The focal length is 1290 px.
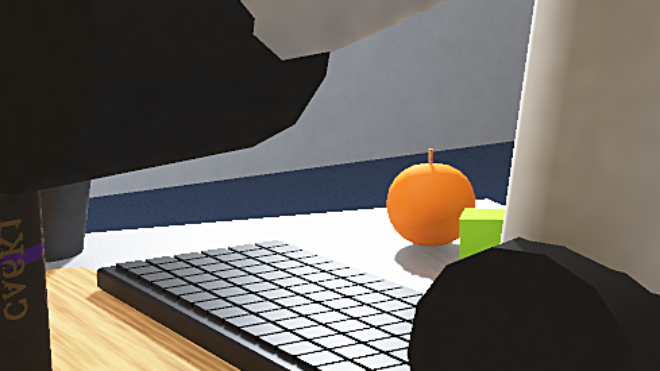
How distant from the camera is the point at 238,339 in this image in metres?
0.634

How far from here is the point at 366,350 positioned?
602 mm

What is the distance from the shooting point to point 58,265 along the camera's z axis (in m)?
0.865

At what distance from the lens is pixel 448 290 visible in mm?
303

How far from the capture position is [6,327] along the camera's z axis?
0.526 metres

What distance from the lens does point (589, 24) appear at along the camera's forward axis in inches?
11.09

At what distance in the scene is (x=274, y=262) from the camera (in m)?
0.783

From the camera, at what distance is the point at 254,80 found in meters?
0.246

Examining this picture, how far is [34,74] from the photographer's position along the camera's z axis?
22.0 centimetres
